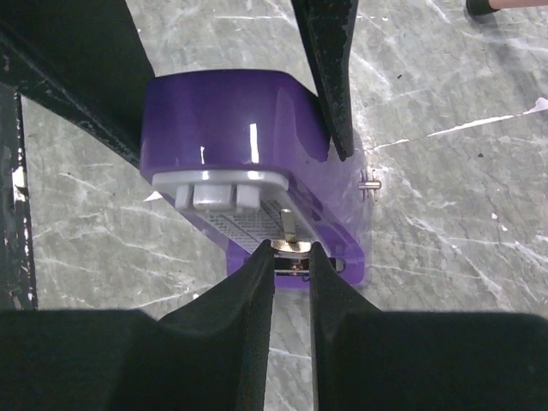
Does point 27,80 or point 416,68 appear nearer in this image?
point 27,80

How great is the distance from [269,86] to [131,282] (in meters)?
0.26

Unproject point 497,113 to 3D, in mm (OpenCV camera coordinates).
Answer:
(165, -68, 260)

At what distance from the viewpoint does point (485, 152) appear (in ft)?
0.85

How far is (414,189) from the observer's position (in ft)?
0.87

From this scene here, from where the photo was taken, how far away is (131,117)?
10.9cm

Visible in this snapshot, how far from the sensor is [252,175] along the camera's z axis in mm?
86

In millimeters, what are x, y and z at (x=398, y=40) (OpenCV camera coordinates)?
(98, -129, 282)

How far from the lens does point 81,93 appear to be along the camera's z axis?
0.09 metres

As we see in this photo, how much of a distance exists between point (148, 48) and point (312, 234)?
0.27 meters

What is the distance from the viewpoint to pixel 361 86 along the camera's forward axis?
0.28 metres

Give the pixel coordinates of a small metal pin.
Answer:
(370, 181)

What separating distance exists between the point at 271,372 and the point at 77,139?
24.9 centimetres

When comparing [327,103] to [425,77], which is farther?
[425,77]

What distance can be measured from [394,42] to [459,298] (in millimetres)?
199

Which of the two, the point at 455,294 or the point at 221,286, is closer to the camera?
the point at 221,286

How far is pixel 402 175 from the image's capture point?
269 millimetres

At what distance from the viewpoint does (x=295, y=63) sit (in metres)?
0.30
